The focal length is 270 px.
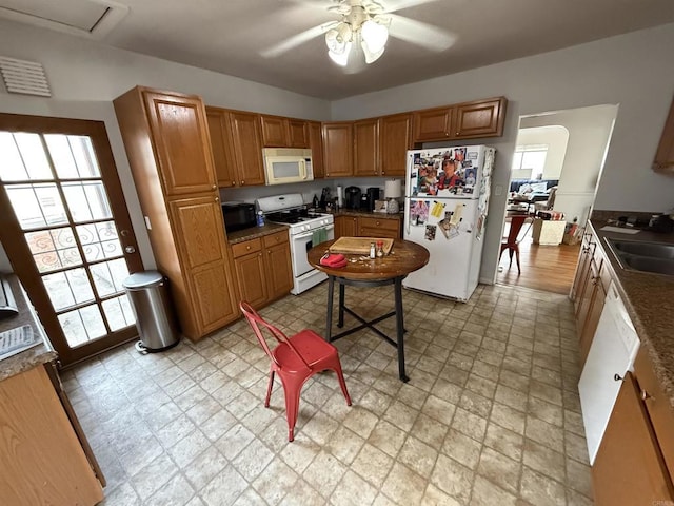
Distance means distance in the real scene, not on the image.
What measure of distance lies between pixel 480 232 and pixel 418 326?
1347 millimetres

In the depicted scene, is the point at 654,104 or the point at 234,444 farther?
the point at 654,104

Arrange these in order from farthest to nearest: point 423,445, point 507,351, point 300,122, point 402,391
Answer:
1. point 300,122
2. point 507,351
3. point 402,391
4. point 423,445

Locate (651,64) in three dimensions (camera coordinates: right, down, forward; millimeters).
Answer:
(2689, -1608, 2277)

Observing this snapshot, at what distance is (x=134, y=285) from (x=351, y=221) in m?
2.59

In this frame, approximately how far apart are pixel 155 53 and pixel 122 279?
2068mm

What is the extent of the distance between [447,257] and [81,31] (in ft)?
12.0

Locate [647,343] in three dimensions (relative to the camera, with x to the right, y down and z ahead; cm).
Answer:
(109, 32, 94)

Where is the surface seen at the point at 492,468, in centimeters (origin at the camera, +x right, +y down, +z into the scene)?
(82, 114, 141)

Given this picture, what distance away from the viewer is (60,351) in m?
2.22

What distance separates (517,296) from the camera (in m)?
3.18

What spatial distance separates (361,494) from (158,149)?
2.60 metres

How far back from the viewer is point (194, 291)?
2.43 meters

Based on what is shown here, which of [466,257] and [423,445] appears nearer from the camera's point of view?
[423,445]

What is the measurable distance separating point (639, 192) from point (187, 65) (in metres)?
4.56

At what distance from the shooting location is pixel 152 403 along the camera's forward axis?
191 cm

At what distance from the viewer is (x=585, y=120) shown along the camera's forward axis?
16.1 ft

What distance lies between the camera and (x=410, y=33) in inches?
84.0

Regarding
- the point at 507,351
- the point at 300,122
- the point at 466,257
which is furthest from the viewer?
the point at 300,122

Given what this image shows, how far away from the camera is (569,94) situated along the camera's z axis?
263 cm

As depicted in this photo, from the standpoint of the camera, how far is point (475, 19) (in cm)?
196

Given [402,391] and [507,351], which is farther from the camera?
[507,351]

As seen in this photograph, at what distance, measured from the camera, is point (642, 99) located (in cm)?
236
